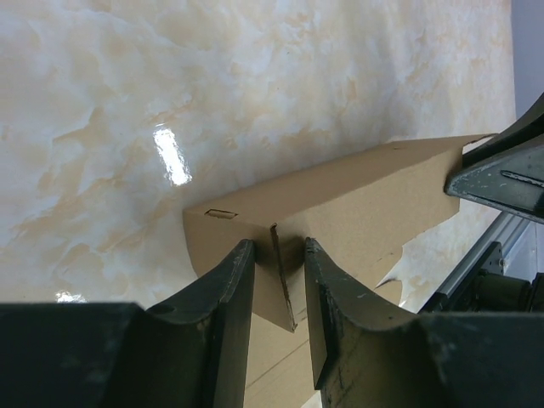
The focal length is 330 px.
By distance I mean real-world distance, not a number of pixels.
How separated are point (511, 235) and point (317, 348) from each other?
0.651m

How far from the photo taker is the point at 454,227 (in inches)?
17.69

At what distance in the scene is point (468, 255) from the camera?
19.48 inches

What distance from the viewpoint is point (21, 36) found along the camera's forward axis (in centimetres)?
14.9

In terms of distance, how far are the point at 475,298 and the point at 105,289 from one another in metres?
0.493

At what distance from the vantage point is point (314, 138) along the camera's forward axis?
26.9cm

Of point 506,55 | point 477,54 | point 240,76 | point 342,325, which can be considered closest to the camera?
point 342,325

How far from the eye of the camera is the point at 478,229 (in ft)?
1.659

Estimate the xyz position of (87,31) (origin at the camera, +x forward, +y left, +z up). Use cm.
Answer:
(16.4, 9.4, 8.7)

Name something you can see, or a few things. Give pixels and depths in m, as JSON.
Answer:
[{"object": "glossy table", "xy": [103, 93], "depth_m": 0.171}]

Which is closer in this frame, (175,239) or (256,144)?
(175,239)

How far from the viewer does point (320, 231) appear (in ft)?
0.502

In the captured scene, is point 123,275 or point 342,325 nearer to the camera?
point 342,325

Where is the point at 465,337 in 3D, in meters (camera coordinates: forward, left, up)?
(0.032, -0.018, -0.013)

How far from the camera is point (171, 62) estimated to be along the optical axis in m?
0.191

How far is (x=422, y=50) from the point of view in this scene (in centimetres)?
36.3

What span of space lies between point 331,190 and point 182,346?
0.441 ft

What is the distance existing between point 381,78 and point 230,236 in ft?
0.797
